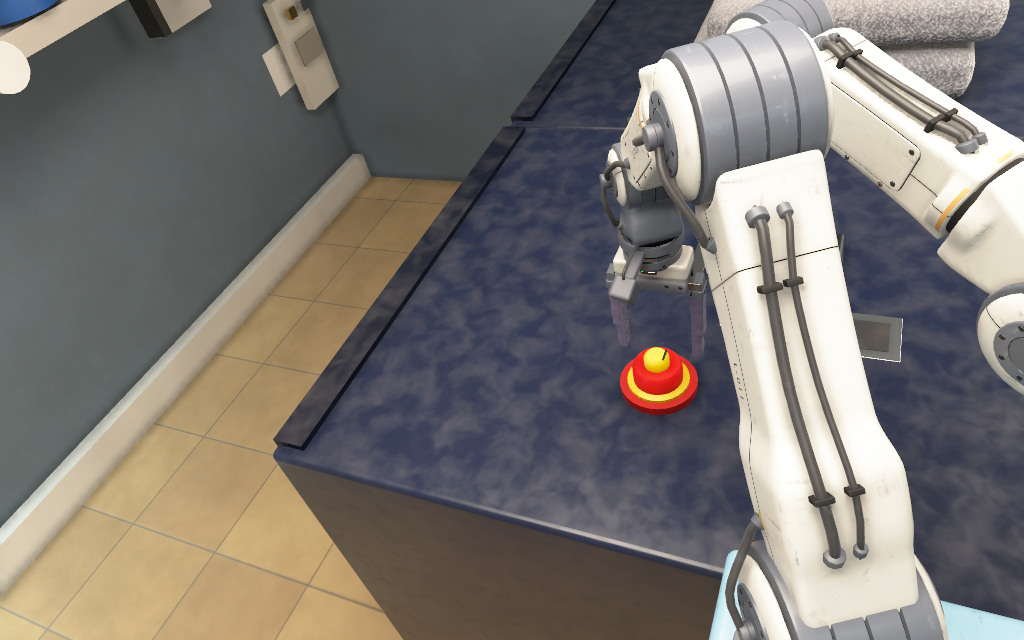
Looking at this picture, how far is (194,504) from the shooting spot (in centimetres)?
216.7

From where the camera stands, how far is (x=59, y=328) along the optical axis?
2.175m

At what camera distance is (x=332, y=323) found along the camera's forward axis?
2656 mm

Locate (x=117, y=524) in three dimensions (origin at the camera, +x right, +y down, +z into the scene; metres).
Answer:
(-1.185, 0.614, 2.171)

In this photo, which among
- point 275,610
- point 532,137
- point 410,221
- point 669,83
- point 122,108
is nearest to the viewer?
point 669,83

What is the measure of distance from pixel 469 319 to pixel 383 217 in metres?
2.088

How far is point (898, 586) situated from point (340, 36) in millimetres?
2928

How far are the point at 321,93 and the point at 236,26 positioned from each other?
0.435 m

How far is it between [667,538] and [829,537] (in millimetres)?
409

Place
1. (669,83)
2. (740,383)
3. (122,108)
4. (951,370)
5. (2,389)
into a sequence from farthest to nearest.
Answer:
1. (122,108)
2. (2,389)
3. (951,370)
4. (740,383)
5. (669,83)

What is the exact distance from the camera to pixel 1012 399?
835 millimetres

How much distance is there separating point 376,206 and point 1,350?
5.053 feet

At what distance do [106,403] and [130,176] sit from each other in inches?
29.09

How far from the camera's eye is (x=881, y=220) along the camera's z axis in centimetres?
109.9

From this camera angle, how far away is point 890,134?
496 millimetres

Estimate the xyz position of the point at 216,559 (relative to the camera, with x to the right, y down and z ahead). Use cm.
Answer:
(-82.1, 66.6, 200.9)

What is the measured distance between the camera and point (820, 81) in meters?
0.384

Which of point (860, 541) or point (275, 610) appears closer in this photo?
point (860, 541)

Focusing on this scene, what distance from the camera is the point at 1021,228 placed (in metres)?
0.443

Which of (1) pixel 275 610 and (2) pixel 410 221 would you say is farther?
(2) pixel 410 221

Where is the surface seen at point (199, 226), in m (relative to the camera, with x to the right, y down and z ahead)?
(-1.122, -0.336, 2.595)

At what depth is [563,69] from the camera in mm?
1670

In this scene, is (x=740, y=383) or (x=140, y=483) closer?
(x=740, y=383)
